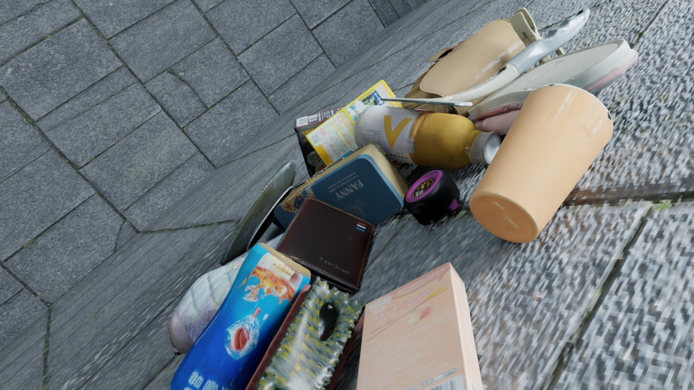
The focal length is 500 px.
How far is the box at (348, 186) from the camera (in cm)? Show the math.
Endpoints: (281, 227), (391, 163)
Actual size ≈ 16.3 cm
Size in pixels = sqrt((391 - 281)^2 + (227 - 163)^2) = 127 px
Distance from the camera = focal length * actual size / size in pixels = 500 * 16.3 / 127 = 64.2 cm
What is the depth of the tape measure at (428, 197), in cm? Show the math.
Endpoints: (411, 214), (455, 182)
Actual size ≈ 5.7 cm
Size in pixels = sqrt((455 - 411)^2 + (214 - 182)^2) = 54 px
Distance from the camera = focal length * actual size / size in pixels = 500 * 5.7 / 54 = 52.8 cm
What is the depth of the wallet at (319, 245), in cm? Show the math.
Endpoints: (287, 226), (366, 265)
Actual size ≈ 9.8 cm
Size in pixels = sqrt((366 - 287)^2 + (265 - 226)^2) = 88 px
Distance from the camera = focal length * actual size / size in pixels = 500 * 9.8 / 88 = 55.7 cm
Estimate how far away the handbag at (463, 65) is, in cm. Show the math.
Endpoints: (404, 106), (509, 20)
Actual size ≈ 20.1 cm
Size in pixels = sqrt((509 - 404)^2 + (106 - 20)^2) = 136 px
Distance from the camera = focal length * actual size / size in pixels = 500 * 20.1 / 136 = 73.9 cm
